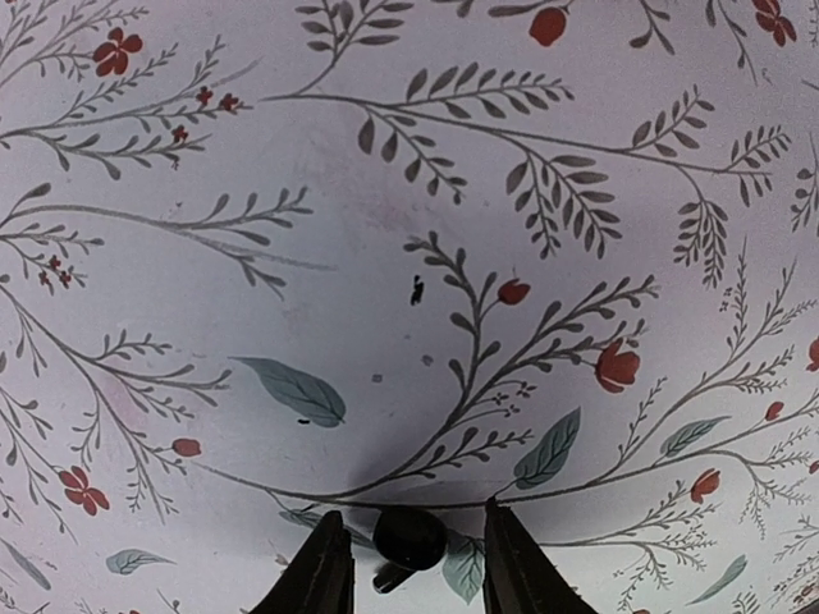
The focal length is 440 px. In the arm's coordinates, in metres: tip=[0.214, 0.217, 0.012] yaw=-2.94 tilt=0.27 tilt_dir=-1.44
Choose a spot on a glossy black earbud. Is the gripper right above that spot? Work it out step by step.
Glossy black earbud: pixel (410, 537)
Spot straight below the gripper: (416, 522)
Gap right in the picture ≈ -0.002 m
Gap up in the picture ≈ -0.004 m
Picture right, in the arm's axes = (cos(yaw), sin(yaw)) = (cos(-2.94), sin(-2.94)) = (-0.980, -0.200)
Picture up, in the arm's axes = (-sin(yaw), cos(yaw)) = (0.200, -0.980)
Move = gap right * picture right + gap up * picture up = -0.002 * (-0.980, -0.200) + (-0.004) * (0.200, -0.980) = (0.001, 0.004) m
Goal = tip + move = (0.214, 0.217) + (0.001, 0.004) = (0.215, 0.221) m
Length of the move = sqrt(0.001^2 + 0.004^2) = 0.004 m
Lined up (within 0.02 m)? 0.004 < 0.02, so yes
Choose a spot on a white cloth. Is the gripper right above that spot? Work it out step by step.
White cloth: pixel (384, 192)
Spot straight below the gripper: (416, 522)
Gap right in the picture ≈ -0.005 m
Gap up in the picture ≈ 0.076 m
Picture right, in the arm's axes = (cos(yaw), sin(yaw)) = (cos(-2.94), sin(-2.94)) = (-0.980, -0.200)
Picture up, in the arm's axes = (-sin(yaw), cos(yaw)) = (0.200, -0.980)
Move = gap right * picture right + gap up * picture up = -0.005 * (-0.980, -0.200) + 0.076 * (0.200, -0.980) = (0.020, -0.073) m
Goal = tip + move = (0.214, 0.217) + (0.020, -0.073) = (0.234, 0.144) m
Length of the move = sqrt(0.020^2 + (-0.073)^2) = 0.076 m
Lined up (within 0.02 m)? 0.076 >= 0.02, so no
